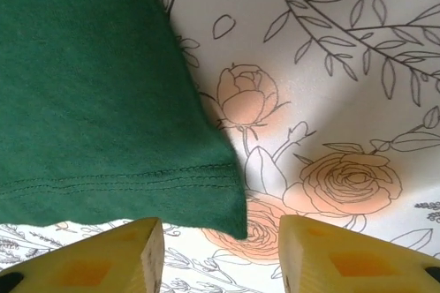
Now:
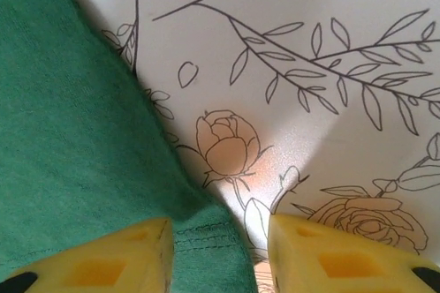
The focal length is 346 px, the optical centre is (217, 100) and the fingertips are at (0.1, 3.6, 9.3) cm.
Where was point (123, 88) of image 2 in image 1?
[154, 29]
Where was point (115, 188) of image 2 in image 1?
[124, 124]
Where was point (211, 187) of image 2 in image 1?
[222, 132]
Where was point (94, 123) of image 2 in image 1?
[114, 60]
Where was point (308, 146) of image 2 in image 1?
[323, 105]
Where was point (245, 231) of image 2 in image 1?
[244, 174]
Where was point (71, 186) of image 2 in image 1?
[75, 119]
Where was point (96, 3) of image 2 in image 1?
out of view
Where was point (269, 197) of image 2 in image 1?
[275, 146]
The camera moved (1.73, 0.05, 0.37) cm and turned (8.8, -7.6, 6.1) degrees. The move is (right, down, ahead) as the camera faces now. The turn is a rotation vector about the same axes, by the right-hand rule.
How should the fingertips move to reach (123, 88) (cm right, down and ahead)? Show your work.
Same point in image 1: (154, 29)
Lens distortion: small
With the camera's turn undone = (154, 29) rotated by (-8.8, 7.6, -6.1) degrees = (197, 88)
Shift in x = 197 - 123 = 74 px
Pixels from centre = 197 - 217 = -20 px
Depth = (focal length * move right - pixels from centre * move ahead) / shift = (346 * 1.73 - (-20) * 0.37) / 74 = (598.58 - (-7.4)) / 74 = 605.98 / 74 = 8.2 cm
Right of the camera = (x - centre x) * depth / focal length = (123 - 217) * 8.2 / 346 = -2.2 cm
Down from the camera = (y - centre y) * depth / focal length = (88 - 100) * 8.2 / 346 = -0.3 cm
From the fingertips = (right, down, depth) - fingertips = (-2.2, -0.3, 8.2) - (0.1, 3.6, 9.3) = (-2.3, -3.9, -1.1) cm
Between the fingers? no
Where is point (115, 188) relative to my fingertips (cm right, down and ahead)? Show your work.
Same point in image 1: (124, 124)
Lens distortion: small
With the camera's turn undone = (124, 124) rotated by (-8.8, 7.6, -6.1) degrees = (176, 184)
Shift in x = 176 - 115 = 61 px
Pixels from centre = 176 - 217 = -41 px
Depth = (focal length * move right - pixels from centre * move ahead) / shift = (346 * 1.73 - (-41) * 0.37) / 61 = (598.58 - (-15.17)) / 61 = 613.75 / 61 = 10.1 cm
Right of the camera = (x - centre x) * depth / focal length = (115 - 217) * 10.1 / 346 = -3.0 cm
Down from the camera = (y - centre y) * depth / focal length = (188 - 100) * 10.1 / 346 = 2.6 cm
From the fingertips = (right, down, depth) - fingertips = (-3.0, 2.6, 10.1) - (0.1, 3.6, 9.3) = (-3.1, -1.0, 0.8) cm
Between the fingers? maybe
